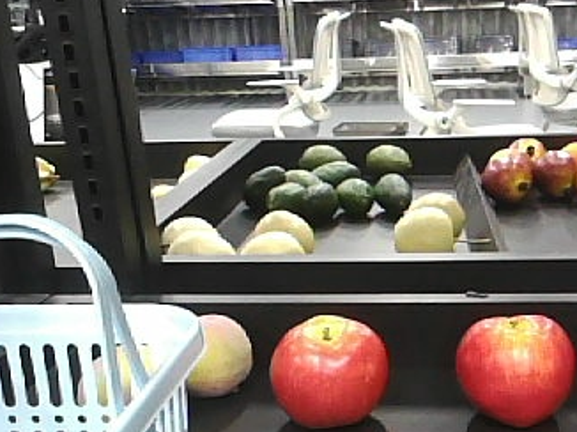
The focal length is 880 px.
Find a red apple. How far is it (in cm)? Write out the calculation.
Position in the image: (515, 363)
Opposite edges: (457, 371), (574, 371)
Size in pixels = 574 - 457 = 117 px
Real size: about 9.4 cm
Distance from the camera = focal length * real size / size in pixels = 880 * 9.4 / 117 = 70.7 cm
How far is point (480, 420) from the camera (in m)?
0.744
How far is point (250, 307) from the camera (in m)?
0.830
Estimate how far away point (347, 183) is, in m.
1.334
